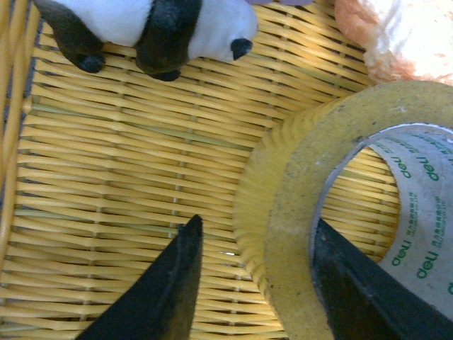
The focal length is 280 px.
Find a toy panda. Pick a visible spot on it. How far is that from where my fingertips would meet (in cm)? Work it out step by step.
Where the fingertips would meet: at (254, 225), depth ~ 10.2 cm
Toy panda: at (170, 32), depth ~ 8.9 cm
Forward = object depth - fingertip depth = 8.9 - 10.2 = -1.3 cm
Right of the fingertips ~ -2.8 cm
Down from the fingertips ~ -6.4 cm
Total distance = sqrt(forward**2 + right**2 + down**2) = sqrt((-1.3)**2 + (-2.8)**2 + (-6.4)**2) = 7.1 cm
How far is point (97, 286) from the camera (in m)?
0.122
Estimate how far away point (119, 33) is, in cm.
9.2
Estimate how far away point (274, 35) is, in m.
0.137
